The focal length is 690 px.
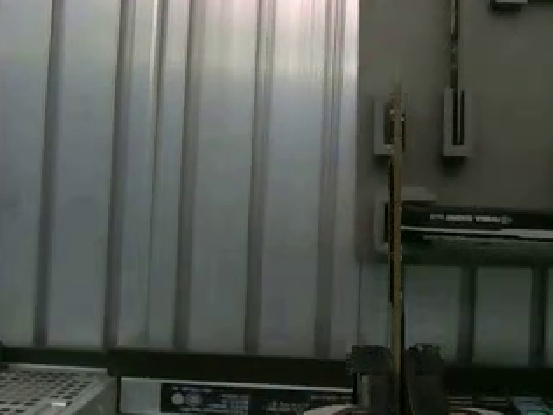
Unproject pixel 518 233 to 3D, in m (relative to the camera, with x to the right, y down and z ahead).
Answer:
(0.107, 0.012, 0.298)

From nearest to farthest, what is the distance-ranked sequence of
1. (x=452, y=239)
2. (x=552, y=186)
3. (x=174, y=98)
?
(x=452, y=239), (x=552, y=186), (x=174, y=98)

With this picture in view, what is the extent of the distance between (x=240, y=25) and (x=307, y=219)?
11.7 cm

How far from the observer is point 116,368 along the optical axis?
0.385m

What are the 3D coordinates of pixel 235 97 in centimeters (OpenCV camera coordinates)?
(-2.3, -6.3, 39.2)

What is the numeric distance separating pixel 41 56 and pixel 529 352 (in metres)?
0.324

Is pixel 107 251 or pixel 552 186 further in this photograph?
pixel 107 251

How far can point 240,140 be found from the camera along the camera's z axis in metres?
0.392

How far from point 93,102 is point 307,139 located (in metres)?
0.124

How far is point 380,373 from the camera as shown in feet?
0.462

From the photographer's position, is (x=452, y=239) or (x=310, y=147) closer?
(x=452, y=239)

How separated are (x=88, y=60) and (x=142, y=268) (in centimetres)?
12.3

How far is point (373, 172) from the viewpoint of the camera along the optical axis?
0.376 metres

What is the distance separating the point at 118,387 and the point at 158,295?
0.172 ft

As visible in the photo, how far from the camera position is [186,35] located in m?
0.395

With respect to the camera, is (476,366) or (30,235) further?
(30,235)

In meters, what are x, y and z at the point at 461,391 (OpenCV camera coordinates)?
(0.098, 0.097, 0.364)

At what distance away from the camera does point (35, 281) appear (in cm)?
40.7

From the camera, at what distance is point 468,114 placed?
0.355 metres

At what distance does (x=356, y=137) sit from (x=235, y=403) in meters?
0.158

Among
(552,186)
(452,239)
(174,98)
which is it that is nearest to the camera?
(452,239)

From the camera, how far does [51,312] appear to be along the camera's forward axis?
40.6 centimetres

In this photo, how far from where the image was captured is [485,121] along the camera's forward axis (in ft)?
1.204
